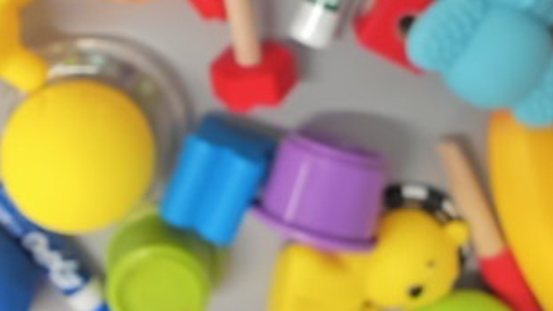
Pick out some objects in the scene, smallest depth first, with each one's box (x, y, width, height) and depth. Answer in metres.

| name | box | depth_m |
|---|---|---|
| yellow ball | [0, 80, 156, 154] | 0.350 |
| purple cup | [256, 132, 131, 120] | 0.371 |

